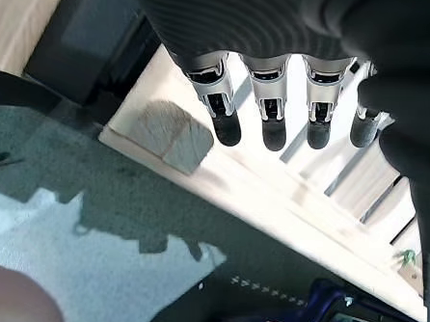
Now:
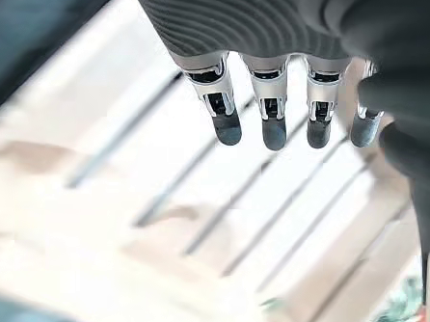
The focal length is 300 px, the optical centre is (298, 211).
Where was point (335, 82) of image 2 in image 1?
on the gripper
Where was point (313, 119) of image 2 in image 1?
on the gripper
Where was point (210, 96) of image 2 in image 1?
on the gripper
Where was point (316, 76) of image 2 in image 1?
on the gripper
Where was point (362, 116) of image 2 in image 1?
on the gripper
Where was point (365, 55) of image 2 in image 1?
on the gripper
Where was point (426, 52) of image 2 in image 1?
on the gripper
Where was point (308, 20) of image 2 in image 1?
on the gripper
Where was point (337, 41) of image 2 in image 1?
on the gripper
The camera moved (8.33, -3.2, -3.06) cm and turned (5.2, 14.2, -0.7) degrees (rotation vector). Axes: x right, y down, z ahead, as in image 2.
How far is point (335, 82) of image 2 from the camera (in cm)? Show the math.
In image 1: it moves with the camera, so can't triangulate
Depth by eye ≈ 14.5 cm
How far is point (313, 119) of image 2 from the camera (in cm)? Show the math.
In image 1: it moves with the camera, so can't triangulate
Depth by eye ≈ 16.7 cm
